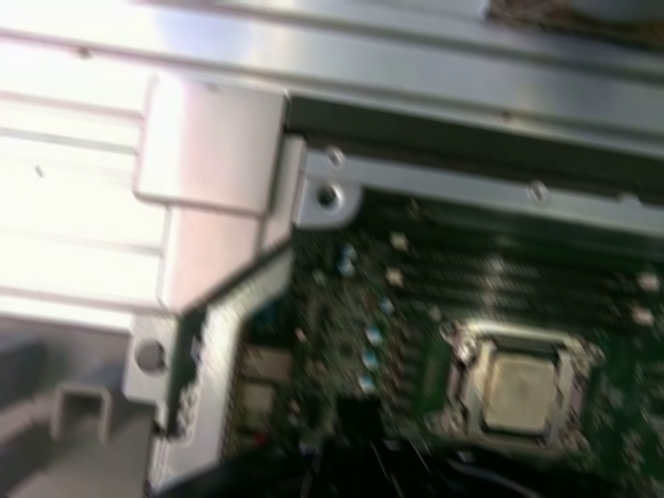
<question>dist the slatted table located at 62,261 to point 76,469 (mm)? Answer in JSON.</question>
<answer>{"answer_mm": 131}</answer>
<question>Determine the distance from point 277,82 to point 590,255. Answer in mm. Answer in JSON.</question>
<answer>{"answer_mm": 226}</answer>
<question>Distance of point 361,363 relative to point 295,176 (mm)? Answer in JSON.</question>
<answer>{"answer_mm": 175}</answer>
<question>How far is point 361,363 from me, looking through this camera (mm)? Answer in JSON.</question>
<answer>{"answer_mm": 248}</answer>
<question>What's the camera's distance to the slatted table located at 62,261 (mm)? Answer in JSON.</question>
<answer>{"answer_mm": 256}</answer>
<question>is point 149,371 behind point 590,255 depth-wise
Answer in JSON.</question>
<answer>{"answer": false}</answer>
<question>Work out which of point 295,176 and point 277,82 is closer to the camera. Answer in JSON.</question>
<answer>{"answer": "point 295,176"}</answer>
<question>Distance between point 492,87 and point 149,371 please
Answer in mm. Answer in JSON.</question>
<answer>{"answer_mm": 266}</answer>
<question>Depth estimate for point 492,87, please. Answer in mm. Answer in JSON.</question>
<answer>{"answer_mm": 272}</answer>
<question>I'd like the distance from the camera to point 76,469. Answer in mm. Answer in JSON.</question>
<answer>{"answer_mm": 255}</answer>
